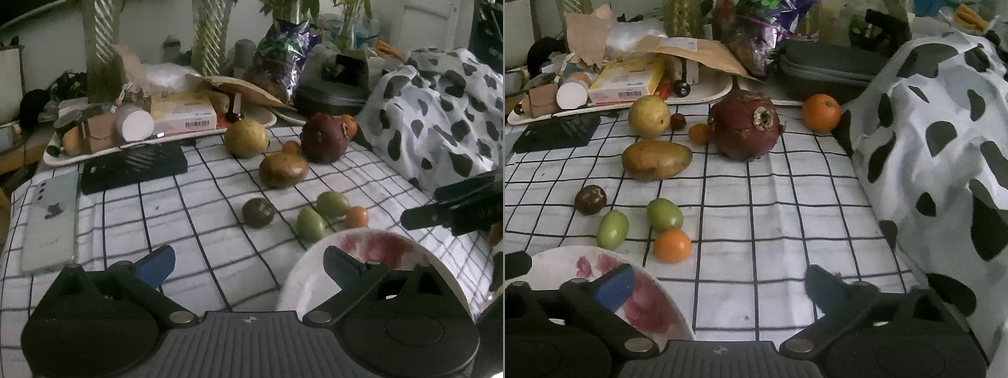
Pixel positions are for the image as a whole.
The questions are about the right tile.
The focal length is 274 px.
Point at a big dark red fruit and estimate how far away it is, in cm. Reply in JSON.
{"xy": [745, 126], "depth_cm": 25.7}
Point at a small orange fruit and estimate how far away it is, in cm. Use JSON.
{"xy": [672, 245], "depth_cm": 21.1}
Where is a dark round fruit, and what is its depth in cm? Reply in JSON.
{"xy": [589, 200], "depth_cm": 24.8}
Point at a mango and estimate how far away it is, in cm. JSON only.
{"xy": [656, 160], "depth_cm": 26.2}
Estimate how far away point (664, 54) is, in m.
0.42
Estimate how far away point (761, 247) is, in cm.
22.8
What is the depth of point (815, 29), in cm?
41.8
